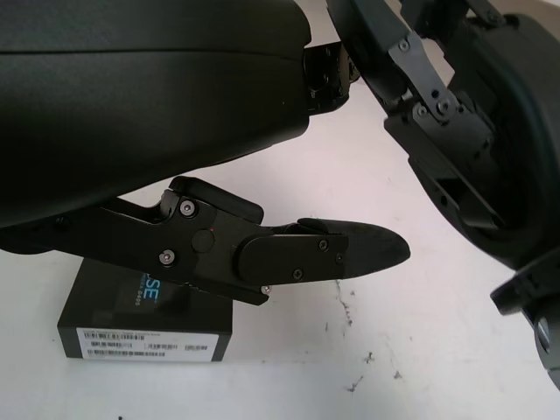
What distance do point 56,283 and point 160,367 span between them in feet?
0.279

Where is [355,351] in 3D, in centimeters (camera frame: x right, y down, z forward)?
(5.7, 10.8, 25.6)

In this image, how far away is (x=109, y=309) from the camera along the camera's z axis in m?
0.182

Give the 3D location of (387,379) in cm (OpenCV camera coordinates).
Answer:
(7.8, 12.5, 24.8)

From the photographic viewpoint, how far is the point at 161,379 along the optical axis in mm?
203

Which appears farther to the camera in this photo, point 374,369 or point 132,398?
point 374,369

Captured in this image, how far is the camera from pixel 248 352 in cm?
23.2

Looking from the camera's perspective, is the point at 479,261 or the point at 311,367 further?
the point at 479,261

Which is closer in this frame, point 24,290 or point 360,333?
point 24,290

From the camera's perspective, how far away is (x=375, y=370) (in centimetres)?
25.0

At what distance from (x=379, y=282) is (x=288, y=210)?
10.9cm

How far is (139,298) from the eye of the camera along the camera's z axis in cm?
19.1

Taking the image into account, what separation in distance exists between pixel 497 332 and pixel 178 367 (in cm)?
28.5

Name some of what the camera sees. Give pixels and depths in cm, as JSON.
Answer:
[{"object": "white barcode label", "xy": [144, 344], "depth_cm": 19.0}]

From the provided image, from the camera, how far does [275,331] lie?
24.8 cm

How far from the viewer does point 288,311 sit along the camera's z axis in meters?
0.263

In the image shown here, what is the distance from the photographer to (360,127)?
0.533 metres

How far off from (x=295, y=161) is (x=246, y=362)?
24.6 cm
